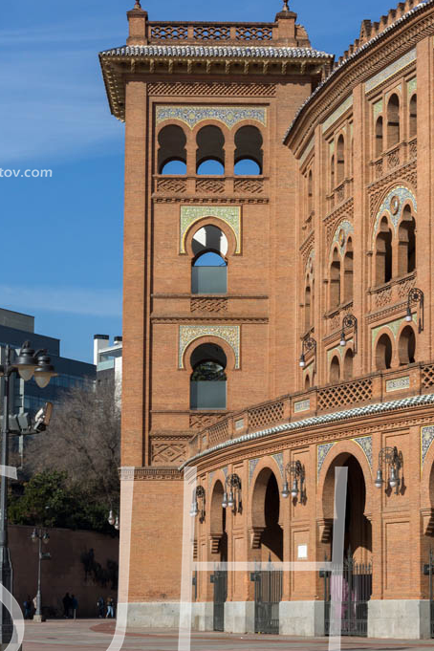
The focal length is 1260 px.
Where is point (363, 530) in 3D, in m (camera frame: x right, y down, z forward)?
(3.98, 5.55, 34.35)

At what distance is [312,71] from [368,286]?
40.1ft

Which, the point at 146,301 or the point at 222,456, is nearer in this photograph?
the point at 222,456

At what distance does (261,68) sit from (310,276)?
8.39m

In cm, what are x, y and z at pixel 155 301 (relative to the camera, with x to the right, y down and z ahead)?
(-226, -88, 4622)

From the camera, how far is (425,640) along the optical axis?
89.2ft

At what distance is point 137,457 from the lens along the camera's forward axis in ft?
148

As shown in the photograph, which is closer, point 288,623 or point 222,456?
point 288,623

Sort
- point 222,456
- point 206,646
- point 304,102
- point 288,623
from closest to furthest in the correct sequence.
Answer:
1. point 206,646
2. point 288,623
3. point 222,456
4. point 304,102

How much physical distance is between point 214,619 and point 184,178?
17.1 meters

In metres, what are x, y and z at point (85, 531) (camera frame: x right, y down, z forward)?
(-7.28, 11.43, 70.00)

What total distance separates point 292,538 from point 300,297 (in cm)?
1434

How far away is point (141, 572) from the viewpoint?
4365 centimetres

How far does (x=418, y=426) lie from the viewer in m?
28.0

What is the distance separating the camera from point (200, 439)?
40842mm

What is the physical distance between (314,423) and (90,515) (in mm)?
41401

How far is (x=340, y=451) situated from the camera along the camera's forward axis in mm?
30459

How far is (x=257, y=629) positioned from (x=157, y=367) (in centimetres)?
1420

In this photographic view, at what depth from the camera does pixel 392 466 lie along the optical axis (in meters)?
28.5

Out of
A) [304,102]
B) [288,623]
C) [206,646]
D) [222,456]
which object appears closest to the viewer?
[206,646]

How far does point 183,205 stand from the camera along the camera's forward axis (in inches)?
1841

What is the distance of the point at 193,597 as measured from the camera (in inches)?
1585
